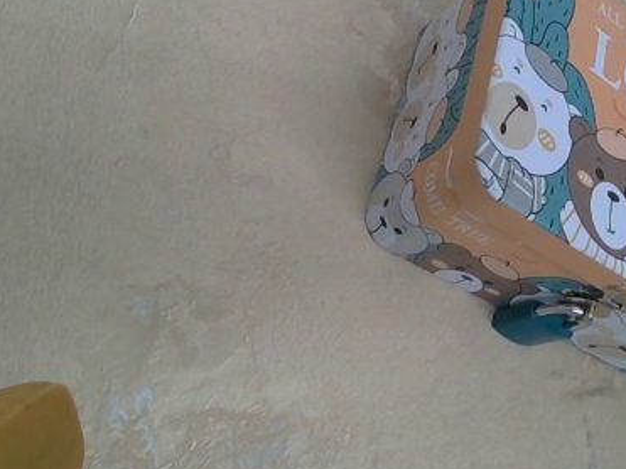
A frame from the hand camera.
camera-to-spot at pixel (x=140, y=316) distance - 22.2 centimeters
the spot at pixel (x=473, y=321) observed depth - 28.1 centimeters
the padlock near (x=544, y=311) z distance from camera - 26.2 centimeters
